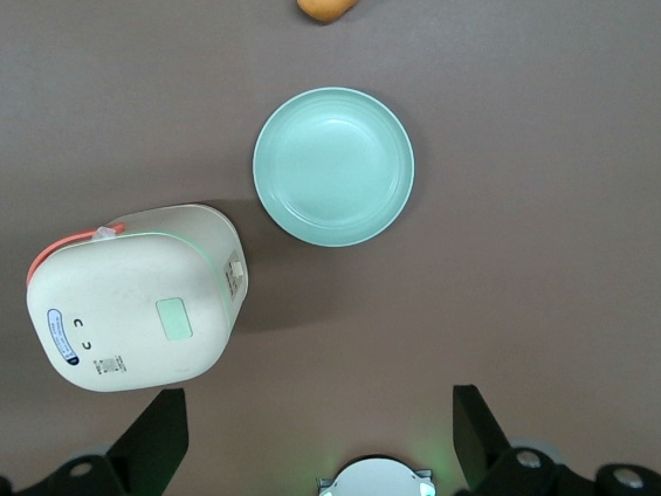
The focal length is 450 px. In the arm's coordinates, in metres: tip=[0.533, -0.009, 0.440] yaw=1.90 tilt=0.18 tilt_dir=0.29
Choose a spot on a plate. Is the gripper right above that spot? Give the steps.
Plate: pixel (332, 152)
Spot straight below the gripper: (347, 164)
Gap right in the image: about -0.018 m
Gap up in the image: about 0.016 m
Image right, in the arm's axes = (cos(yaw), sin(yaw)) = (cos(1.90), sin(1.90)) = (-0.323, 0.946)
Image up, in the arm's axes = (-sin(yaw), cos(yaw)) = (-0.946, -0.323)
Move = gap right * image right + gap up * image up = -0.018 * (-0.323, 0.946) + 0.016 * (-0.946, -0.323) = (-0.009, -0.022) m
Goal = tip + move = (0.533, -0.009) + (-0.009, -0.022) = (0.524, -0.031) m
Length of the move = sqrt((-0.009)^2 + (-0.022)^2) = 0.024 m
Lined up (within 0.02 m)? 0.024 >= 0.02, so no
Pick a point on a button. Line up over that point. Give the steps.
Button: pixel (172, 310)
Spot straight below the gripper: (347, 164)
Gap right in the image: about -0.168 m
Gap up in the image: about -0.106 m
Image right, in the arm's axes = (cos(yaw), sin(yaw)) = (cos(1.90), sin(1.90)) = (-0.323, 0.946)
Image up, in the arm's axes = (-sin(yaw), cos(yaw)) = (-0.946, -0.323)
Move = gap right * image right + gap up * image up = -0.168 * (-0.323, 0.946) + (-0.106) * (-0.946, -0.323) = (0.155, -0.125) m
Goal = tip + move = (0.533, -0.009) + (0.155, -0.125) = (0.688, -0.134) m
Length of the move = sqrt(0.155^2 + (-0.125)^2) = 0.199 m
Lined up before the move (within 0.02 m)? 0.199 >= 0.02, so no
